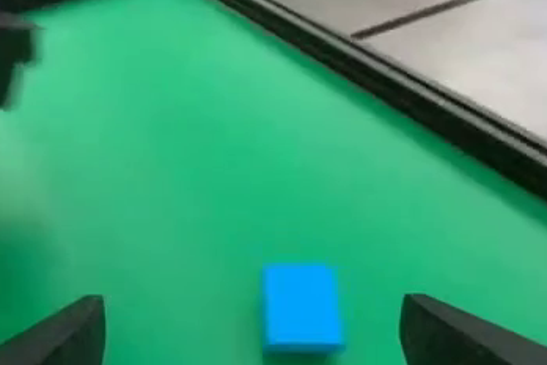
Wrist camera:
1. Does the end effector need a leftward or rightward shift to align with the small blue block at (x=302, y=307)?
Right, judging by the image.
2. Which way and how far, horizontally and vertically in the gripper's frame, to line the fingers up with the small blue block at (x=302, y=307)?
The gripper should go 29 millimetres right and 44 millimetres down.
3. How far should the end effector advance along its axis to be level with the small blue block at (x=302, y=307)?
Around 82 millimetres forward.
